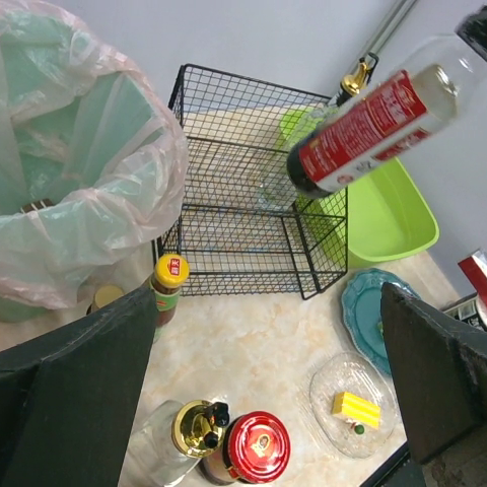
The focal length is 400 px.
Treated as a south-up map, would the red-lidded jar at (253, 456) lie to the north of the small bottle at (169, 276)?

yes

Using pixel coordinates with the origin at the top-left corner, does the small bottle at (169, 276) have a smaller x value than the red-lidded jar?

yes

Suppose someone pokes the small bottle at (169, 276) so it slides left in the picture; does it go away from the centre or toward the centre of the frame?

away from the centre

